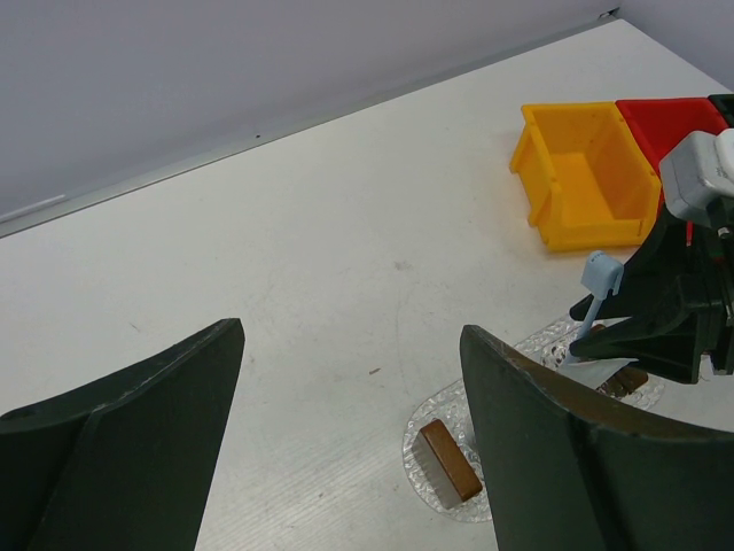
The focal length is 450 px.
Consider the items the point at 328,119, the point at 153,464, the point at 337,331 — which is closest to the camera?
the point at 153,464

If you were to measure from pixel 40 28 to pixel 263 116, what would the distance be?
266 mm

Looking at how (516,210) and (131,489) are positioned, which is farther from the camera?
(516,210)

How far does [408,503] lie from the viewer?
39.2 cm

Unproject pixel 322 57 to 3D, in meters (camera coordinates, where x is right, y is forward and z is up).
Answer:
(-0.057, 0.609, 0.302)

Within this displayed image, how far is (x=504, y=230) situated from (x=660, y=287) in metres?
0.253

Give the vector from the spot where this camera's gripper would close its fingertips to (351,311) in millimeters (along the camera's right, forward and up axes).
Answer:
(-9, 337, -16)

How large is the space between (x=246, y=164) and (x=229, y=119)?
0.075m

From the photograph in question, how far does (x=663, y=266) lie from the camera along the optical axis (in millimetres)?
293

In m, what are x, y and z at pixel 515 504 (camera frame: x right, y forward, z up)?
(0.031, 0.093, -0.046)

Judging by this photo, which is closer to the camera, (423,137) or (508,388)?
(508,388)

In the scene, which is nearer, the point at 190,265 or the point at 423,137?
the point at 190,265

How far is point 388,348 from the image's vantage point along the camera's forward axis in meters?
0.466

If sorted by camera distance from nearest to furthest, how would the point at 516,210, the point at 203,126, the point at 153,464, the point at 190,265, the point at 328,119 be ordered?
the point at 153,464, the point at 190,265, the point at 516,210, the point at 203,126, the point at 328,119

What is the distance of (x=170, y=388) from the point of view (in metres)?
0.097

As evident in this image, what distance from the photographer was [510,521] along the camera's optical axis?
0.096m

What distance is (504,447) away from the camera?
3.94 inches

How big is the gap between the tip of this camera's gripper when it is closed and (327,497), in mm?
300

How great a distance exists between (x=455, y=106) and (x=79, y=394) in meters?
0.664

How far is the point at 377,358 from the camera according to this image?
0.460m

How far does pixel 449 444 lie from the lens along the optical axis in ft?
1.116

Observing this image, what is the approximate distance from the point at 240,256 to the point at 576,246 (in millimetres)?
383

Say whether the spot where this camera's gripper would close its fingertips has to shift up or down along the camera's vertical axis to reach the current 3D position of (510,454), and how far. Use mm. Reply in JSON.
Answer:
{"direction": "down", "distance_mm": 20}

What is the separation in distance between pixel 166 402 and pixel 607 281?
28.4cm

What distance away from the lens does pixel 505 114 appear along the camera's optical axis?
65.4cm

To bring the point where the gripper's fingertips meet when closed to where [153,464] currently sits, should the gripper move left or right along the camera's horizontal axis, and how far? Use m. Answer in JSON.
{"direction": "left", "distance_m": 0.037}

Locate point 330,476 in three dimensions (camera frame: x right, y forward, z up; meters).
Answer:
(-0.030, 0.402, -0.176)
